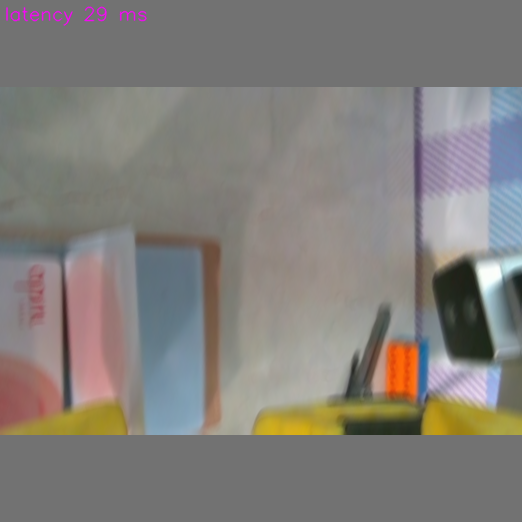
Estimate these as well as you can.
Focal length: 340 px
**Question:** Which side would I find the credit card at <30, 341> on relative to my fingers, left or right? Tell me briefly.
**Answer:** Left, as far as I can tell.

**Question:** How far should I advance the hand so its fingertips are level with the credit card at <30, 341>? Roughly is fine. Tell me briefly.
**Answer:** Approximately 3 centimetres.

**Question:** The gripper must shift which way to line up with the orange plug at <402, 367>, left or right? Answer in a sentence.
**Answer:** Pretty sure it's right.

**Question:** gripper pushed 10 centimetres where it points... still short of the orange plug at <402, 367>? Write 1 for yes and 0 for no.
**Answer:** 1

